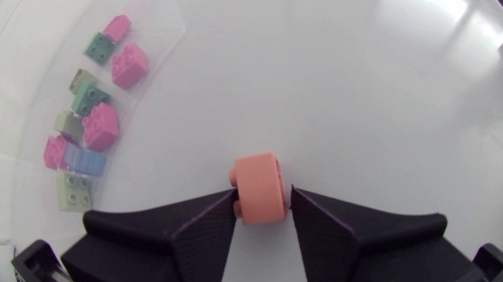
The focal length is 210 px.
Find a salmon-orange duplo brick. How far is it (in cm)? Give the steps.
Pixel: (259, 187)
Endpoints: (251, 155), (265, 223)
Apparent span = √((265 − 251)² + (223 − 155)²) = 69 px
True span ≈ 3.2 cm
Depth = focal length × true span / apparent span = 210 × 3.2 / 69 = 9.7 cm
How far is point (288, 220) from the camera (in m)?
0.112
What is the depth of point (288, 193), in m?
0.116
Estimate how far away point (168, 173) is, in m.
0.131
